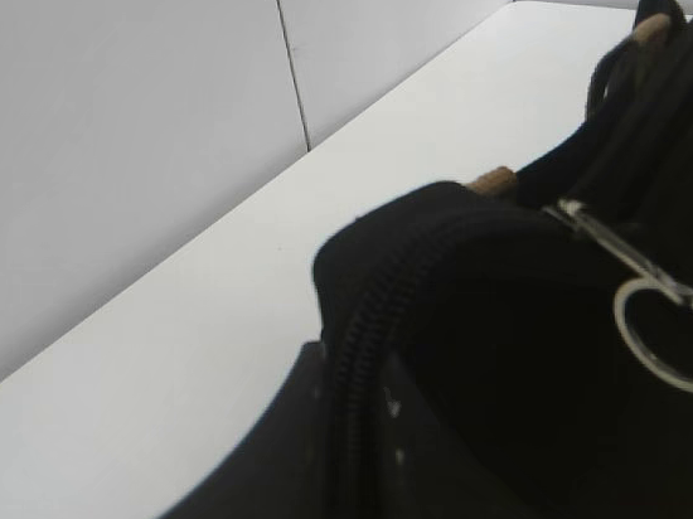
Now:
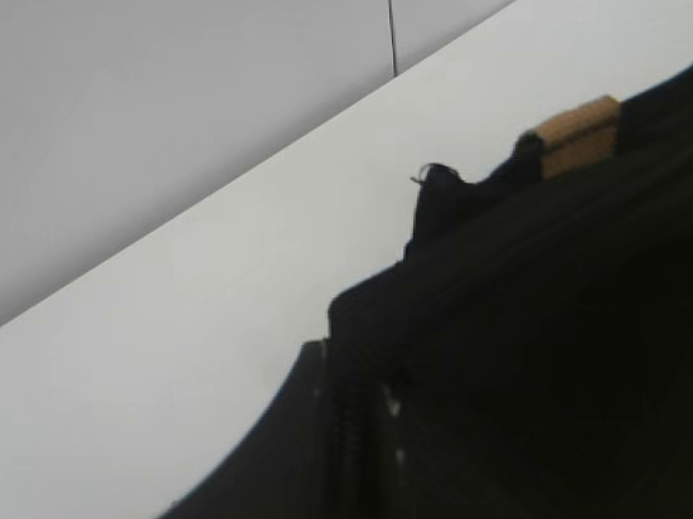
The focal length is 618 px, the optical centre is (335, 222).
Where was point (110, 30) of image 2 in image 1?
[8, 133]
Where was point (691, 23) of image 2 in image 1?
[572, 80]
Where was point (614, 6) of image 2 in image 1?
[503, 71]
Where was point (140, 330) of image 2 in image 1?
[58, 441]
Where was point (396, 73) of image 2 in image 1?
[310, 148]
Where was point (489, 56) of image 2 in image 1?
[395, 125]
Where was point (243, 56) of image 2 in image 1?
[152, 145]
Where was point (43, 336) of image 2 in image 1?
out of view
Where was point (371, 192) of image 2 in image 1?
[293, 266]
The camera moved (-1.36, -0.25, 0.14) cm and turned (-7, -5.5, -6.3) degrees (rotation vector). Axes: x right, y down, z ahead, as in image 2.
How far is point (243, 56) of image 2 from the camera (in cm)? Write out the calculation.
Same point in image 1: (152, 145)
Lens distortion: small
Corrected for the turn = (152, 145) rotated by (7, 5.5, 6.3) degrees = (225, 53)
Parallax in x = 225 - 243 = -18 px
Pixels from centre = 225 - 335 = -110 px
Depth = (focal length * move right - pixels from centre * move ahead) / parallax = (618 * (-1.36) - (-110) * 0.14) / (-18) = (-840.48 - (-15.4)) / (-18) = -825.08 / (-18) = 45.8 cm
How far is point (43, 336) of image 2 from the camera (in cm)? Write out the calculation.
Same point in image 1: out of view, so can't triangulate
Estimated depth ~ 39.4 cm
